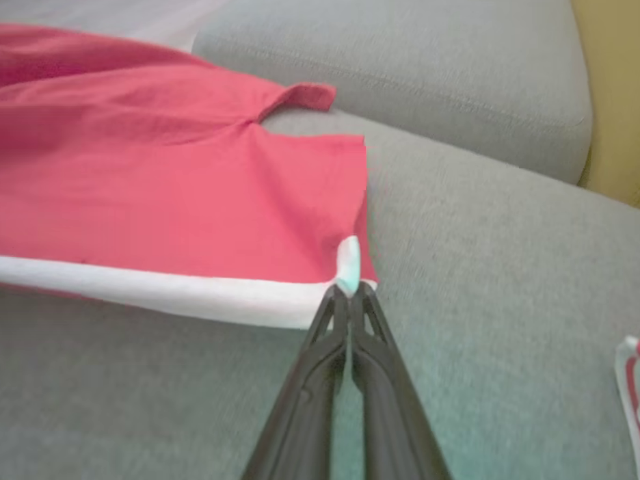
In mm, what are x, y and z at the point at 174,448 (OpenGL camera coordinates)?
(-54, -77, -122)

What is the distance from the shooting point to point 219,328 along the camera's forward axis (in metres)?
0.152

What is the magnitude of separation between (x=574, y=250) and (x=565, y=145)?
268 mm

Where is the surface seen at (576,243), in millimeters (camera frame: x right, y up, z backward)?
(159, -2, -198)

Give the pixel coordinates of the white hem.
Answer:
(112, 295)

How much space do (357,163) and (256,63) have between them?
12.67 inches

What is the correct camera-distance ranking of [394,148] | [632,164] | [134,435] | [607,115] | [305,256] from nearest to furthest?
[134,435], [305,256], [394,148], [632,164], [607,115]

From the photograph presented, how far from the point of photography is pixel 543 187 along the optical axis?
242 millimetres

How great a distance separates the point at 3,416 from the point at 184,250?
0.314 feet

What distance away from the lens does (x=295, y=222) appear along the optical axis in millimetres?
182

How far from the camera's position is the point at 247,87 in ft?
0.951

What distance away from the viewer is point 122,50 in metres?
0.292

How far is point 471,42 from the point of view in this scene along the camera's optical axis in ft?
1.437

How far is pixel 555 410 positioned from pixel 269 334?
12.8 cm

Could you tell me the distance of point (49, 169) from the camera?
0.717ft

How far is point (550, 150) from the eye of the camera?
38.9 centimetres

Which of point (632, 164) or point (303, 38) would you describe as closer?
point (632, 164)

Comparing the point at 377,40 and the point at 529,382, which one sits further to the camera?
the point at 377,40
